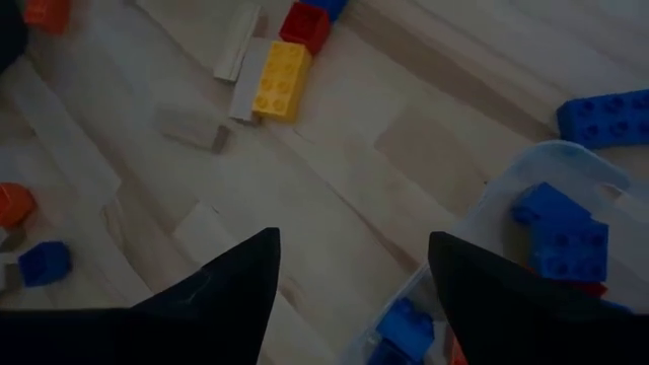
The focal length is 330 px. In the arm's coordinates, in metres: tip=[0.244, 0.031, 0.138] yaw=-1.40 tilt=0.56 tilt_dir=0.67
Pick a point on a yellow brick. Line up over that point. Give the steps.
Yellow brick: at (282, 80)
Going straight down, the gripper lands at: (397, 233)
Error right in the image ≈ -0.090 m
Error up in the image ≈ 0.125 m
Image right, in the arm's axes = (cos(yaw), sin(yaw)) = (cos(-1.40), sin(-1.40)) = (0.170, -0.985)
Image up, in the arm's axes = (-sin(yaw), cos(yaw)) = (0.985, 0.170)
Move = error right × image right + error up × image up = -0.090 × (0.170, -0.985) + 0.125 × (0.985, 0.170) = (0.108, 0.110) m
Target = tip + move = (0.244, 0.031) + (0.108, 0.110) = (0.352, 0.141) m
Distance to move = √(0.108² + 0.110²) = 0.154 m
Lined up before the move (within 0.02 m)? 0.154 ≥ 0.02, so no
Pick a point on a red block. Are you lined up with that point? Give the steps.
Red block: at (305, 29)
Going straight down, the gripper lands at: (397, 233)
Error right in the image ≈ -0.070 m
Error up in the image ≈ 0.166 m
Image right, in the arm's axes = (cos(yaw), sin(yaw)) = (cos(-1.40), sin(-1.40)) = (0.170, -0.985)
Image up, in the arm's axes = (-sin(yaw), cos(yaw)) = (0.985, 0.170)
Move = error right × image right + error up × image up = -0.070 × (0.170, -0.985) + 0.166 × (0.985, 0.170) = (0.152, 0.097) m
Target = tip + move = (0.244, 0.031) + (0.152, 0.097) = (0.396, 0.128) m
Distance to move = √(0.152² + 0.097²) = 0.180 m
Lined up (within 0.02 m)? 0.180 ≥ 0.02, so no
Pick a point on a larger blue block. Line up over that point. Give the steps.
Larger blue block: at (602, 122)
Going straight down, the gripper lands at: (397, 233)
Error right in the image ≈ 0.133 m
Error up in the image ≈ 0.073 m
Image right, in the arm's axes = (cos(yaw), sin(yaw)) = (cos(-1.40), sin(-1.40)) = (0.170, -0.985)
Image up, in the arm's axes = (-sin(yaw), cos(yaw)) = (0.985, 0.170)
Move = error right × image right + error up × image up = 0.133 × (0.170, -0.985) + 0.073 × (0.985, 0.170) = (0.095, -0.119) m
Target = tip + move = (0.244, 0.031) + (0.095, -0.119) = (0.339, -0.088) m
Distance to move = √(0.095² + (-0.119)²) = 0.152 m
Lined up before the move (within 0.02 m)? 0.152 ≥ 0.02, so no
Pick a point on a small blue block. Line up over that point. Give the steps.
Small blue block: at (44, 263)
Going straight down, the gripper lands at: (397, 233)
Error right in the image ≈ -0.323 m
Error up in the image ≈ -0.032 m
Image right, in the arm's axes = (cos(yaw), sin(yaw)) = (cos(-1.40), sin(-1.40)) = (0.170, -0.985)
Image up, in the arm's axes = (-sin(yaw), cos(yaw)) = (0.985, 0.170)
Move = error right × image right + error up × image up = -0.323 × (0.170, -0.985) + (-0.032) × (0.985, 0.170) = (-0.086, 0.313) m
Target = tip + move = (0.244, 0.031) + (-0.086, 0.313) = (0.158, 0.344) m
Distance to move = √((-0.086)² + 0.313²) = 0.325 m
Lined up before the move (within 0.02 m)? 0.325 ≥ 0.02, so no
